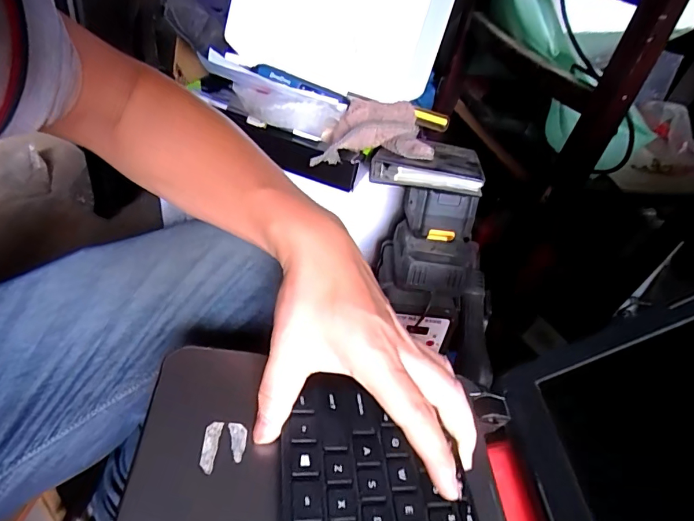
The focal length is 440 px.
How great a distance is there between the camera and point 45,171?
99.6 cm

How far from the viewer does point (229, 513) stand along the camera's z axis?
233 millimetres

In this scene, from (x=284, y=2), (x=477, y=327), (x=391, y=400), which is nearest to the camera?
(x=391, y=400)

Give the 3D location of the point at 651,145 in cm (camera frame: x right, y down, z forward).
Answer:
(46.3, -17.5, 68.8)

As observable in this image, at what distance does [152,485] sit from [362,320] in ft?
0.474

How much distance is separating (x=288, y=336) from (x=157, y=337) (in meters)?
0.152

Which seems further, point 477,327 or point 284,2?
point 284,2

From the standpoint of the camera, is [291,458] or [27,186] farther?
[27,186]

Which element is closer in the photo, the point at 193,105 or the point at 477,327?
the point at 193,105

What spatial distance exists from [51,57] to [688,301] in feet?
1.316

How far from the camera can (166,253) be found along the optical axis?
0.361m

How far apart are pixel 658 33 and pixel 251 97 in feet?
1.644

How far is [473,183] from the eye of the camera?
50.1cm

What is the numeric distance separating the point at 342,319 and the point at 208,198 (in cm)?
13.2

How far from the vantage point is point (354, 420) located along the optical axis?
0.886ft

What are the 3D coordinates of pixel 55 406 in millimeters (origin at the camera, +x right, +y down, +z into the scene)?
(-216, 108, 317)

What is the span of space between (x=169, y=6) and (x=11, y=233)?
561 mm

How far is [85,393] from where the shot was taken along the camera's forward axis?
12.89 inches

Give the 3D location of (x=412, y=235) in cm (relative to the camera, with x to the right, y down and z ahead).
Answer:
(8.7, -3.3, 59.6)

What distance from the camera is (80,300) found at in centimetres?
34.5

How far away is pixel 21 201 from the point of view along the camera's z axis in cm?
93.9

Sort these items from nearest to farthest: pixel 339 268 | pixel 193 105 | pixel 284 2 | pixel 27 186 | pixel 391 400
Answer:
pixel 391 400
pixel 339 268
pixel 193 105
pixel 284 2
pixel 27 186

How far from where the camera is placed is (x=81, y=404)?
12.79 inches
